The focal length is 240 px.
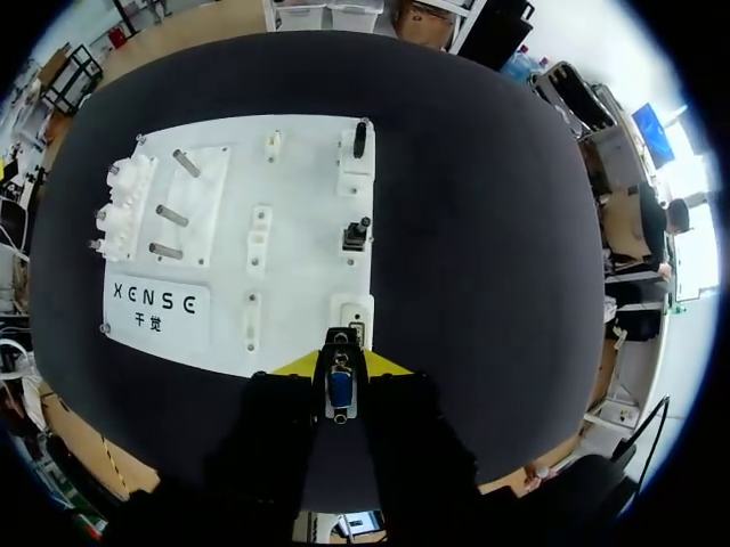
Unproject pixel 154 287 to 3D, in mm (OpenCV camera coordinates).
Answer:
(-186, 21, 172)

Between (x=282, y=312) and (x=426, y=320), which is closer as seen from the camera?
(x=282, y=312)

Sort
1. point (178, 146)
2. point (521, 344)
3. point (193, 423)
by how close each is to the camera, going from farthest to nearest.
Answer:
point (521, 344)
point (178, 146)
point (193, 423)

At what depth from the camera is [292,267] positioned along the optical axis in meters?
0.192

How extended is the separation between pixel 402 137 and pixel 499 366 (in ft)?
0.889

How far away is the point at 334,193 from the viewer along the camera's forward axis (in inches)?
7.97

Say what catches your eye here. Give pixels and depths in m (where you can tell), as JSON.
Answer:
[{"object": "white toothed block", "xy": [120, 188]}, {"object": "raised white socket block", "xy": [351, 313], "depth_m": 0.136}, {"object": "multi-pin plug", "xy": [340, 389], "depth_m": 0.098}]

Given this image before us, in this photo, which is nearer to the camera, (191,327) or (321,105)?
(191,327)

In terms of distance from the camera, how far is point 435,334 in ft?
0.683

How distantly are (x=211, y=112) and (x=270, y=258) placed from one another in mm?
203

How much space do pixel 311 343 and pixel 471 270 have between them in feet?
0.543

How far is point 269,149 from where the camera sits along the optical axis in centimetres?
18.9

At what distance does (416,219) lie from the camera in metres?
0.218

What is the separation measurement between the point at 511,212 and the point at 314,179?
22.4 centimetres

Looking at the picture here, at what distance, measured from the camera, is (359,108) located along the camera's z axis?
0.226 m

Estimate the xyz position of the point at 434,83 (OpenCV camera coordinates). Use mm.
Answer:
(113, -249, 245)

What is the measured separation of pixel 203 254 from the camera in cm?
17.9

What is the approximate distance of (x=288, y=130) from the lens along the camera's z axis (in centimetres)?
20.5
